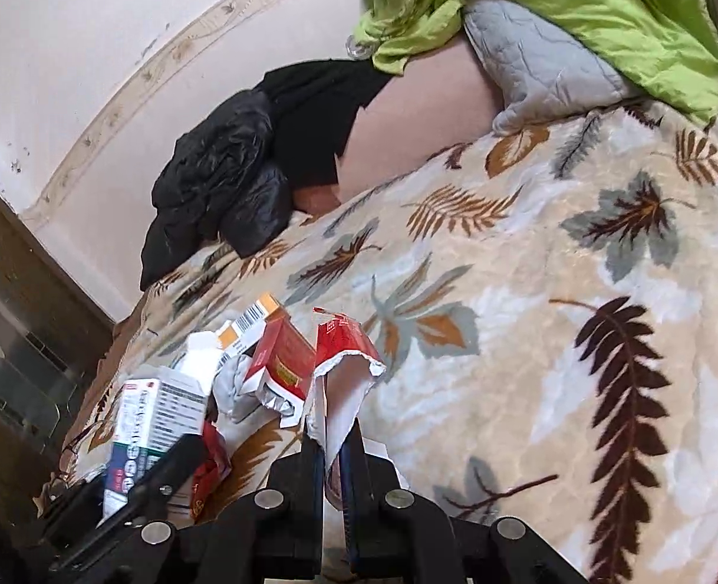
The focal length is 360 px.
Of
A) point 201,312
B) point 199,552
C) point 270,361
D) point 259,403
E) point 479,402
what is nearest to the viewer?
point 199,552

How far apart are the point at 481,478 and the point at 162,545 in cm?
17.2

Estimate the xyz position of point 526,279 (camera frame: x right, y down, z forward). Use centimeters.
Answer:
(13.9, -1.3, 27.9)

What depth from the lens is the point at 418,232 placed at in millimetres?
425

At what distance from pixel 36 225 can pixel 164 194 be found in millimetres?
686

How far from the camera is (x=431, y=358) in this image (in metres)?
0.270

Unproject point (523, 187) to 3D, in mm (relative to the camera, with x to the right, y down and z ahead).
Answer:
(195, -126, 385)

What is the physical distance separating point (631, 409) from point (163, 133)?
3.706 ft

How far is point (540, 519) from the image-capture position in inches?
5.49

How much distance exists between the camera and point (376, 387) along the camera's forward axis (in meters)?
0.272

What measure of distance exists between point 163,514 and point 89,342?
1204 millimetres

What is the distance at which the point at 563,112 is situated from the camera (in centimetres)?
46.5

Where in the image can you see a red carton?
(343, 362)

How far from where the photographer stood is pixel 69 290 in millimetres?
967

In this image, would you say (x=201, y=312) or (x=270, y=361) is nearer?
(x=270, y=361)

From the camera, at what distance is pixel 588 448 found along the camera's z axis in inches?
6.04

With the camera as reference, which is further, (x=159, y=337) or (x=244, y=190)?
(x=244, y=190)

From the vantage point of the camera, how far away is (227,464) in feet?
0.881
